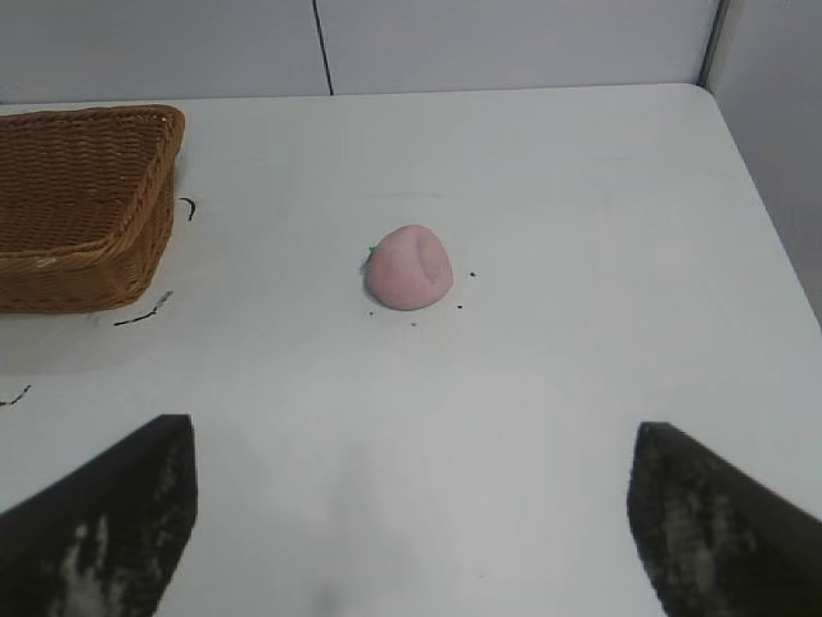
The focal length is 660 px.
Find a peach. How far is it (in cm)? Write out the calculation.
Position in the image: (409, 269)
Edges: (366, 291), (446, 250)
Span in the image = sqrt((446 - 366)**2 + (291 - 250)**2) = 90 px
True span ~ 6.8 cm
Depth = focal length * true span / span in the image = 660 * 6.8 / 90 = 49.9 cm
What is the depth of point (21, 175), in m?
0.58
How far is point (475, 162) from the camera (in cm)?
60.7
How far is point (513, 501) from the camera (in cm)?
37.7
